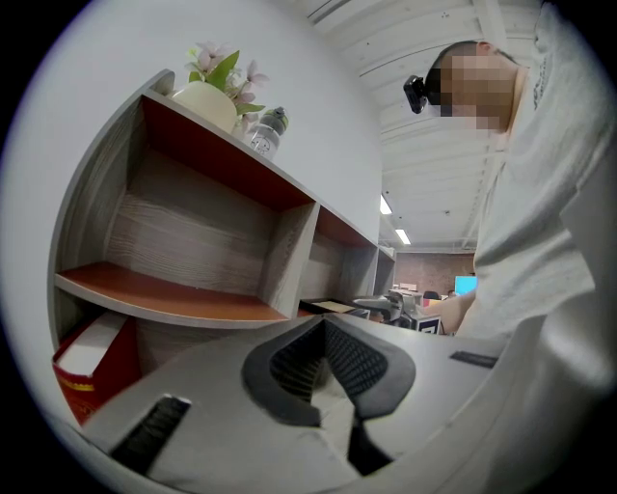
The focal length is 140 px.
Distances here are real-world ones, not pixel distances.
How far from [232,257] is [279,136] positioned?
0.258 meters

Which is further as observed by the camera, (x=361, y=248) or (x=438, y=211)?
(x=438, y=211)

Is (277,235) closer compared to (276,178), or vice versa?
(276,178)

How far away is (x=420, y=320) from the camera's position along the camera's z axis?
0.207 meters

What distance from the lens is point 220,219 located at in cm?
24.7

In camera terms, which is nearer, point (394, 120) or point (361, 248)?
point (361, 248)

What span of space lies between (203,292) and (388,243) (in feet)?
16.185

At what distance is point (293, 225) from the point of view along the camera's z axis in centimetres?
27.7

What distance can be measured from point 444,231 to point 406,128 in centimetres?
321.2

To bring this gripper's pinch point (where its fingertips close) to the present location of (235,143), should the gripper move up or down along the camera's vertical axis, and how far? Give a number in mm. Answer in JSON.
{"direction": "up", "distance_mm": 180}

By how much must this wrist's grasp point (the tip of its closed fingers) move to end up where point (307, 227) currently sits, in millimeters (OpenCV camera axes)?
(-18, -85, 137)

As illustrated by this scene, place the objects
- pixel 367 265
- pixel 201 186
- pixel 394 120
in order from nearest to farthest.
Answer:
pixel 201 186 < pixel 367 265 < pixel 394 120

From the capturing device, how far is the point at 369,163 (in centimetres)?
77.1

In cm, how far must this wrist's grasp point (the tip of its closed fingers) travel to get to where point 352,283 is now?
41.0

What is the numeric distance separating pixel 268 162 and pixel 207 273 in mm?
219

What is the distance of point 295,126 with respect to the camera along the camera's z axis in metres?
0.368

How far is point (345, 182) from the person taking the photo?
0.563m

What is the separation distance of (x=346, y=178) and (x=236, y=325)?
61.1 centimetres

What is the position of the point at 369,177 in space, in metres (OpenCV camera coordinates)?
(0.323, -0.392, 0.756)

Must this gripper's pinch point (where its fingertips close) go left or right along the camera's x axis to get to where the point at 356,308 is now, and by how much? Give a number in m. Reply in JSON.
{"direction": "right", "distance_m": 0.082}

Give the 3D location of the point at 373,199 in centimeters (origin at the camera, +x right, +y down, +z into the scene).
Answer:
(34.9, -26.8, 78.5)

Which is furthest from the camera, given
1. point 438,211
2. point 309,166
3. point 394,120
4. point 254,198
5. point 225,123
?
point 438,211

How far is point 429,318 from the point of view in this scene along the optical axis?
207 millimetres

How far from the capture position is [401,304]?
26.8 centimetres

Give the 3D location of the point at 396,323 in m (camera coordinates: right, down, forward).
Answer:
(0.167, 0.157, 0.247)

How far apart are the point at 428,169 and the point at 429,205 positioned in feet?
3.480

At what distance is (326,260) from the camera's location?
1.566ft
